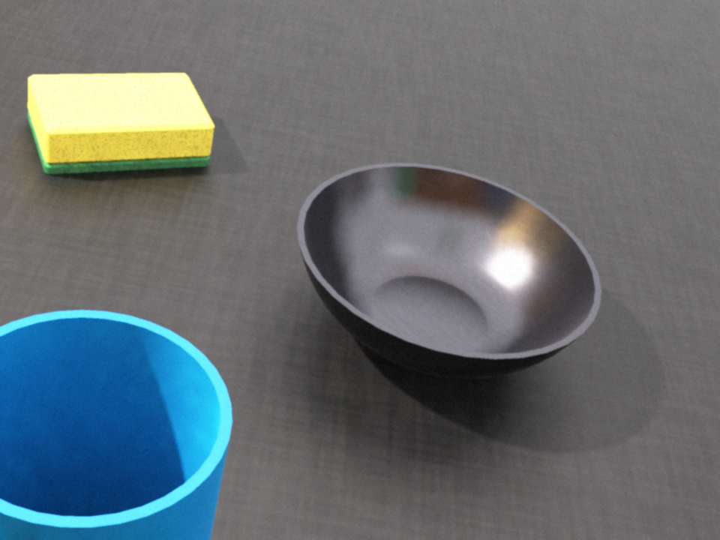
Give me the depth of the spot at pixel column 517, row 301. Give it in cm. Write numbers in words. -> fifty-one centimetres
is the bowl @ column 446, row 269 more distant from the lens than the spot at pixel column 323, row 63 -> no
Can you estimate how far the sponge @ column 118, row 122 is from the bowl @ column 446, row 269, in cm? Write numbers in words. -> nineteen centimetres
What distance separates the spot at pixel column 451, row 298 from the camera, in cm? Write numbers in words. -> fifty-two centimetres
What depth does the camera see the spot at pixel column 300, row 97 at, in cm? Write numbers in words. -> sixty-five centimetres
